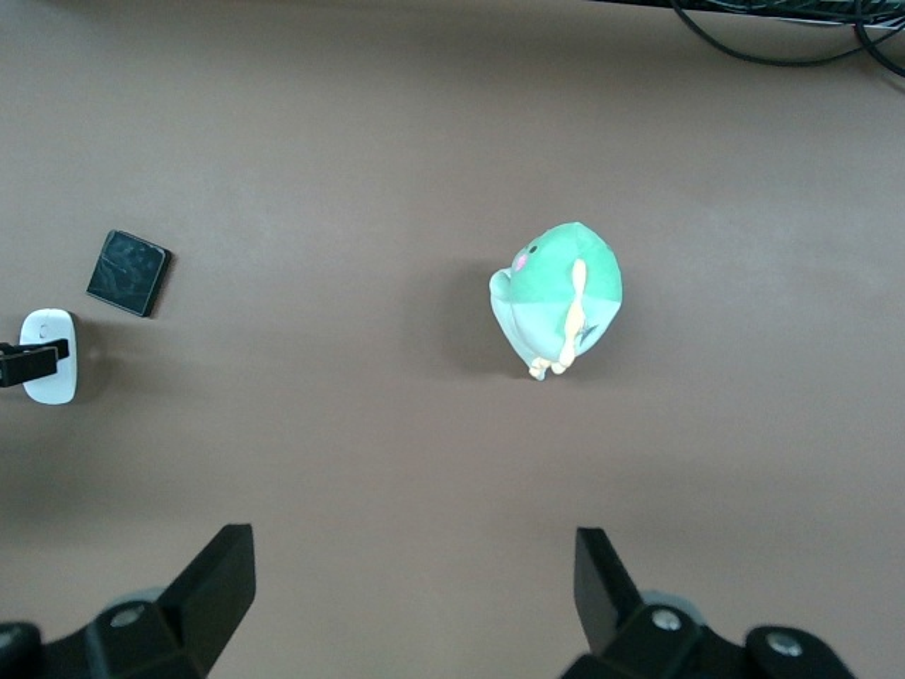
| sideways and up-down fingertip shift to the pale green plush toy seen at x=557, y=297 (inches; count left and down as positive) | -4.0, -2.4 |
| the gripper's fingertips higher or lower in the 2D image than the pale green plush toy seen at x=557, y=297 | lower |
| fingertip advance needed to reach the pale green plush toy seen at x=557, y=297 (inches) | 12.7 |
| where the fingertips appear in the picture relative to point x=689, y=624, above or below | above |
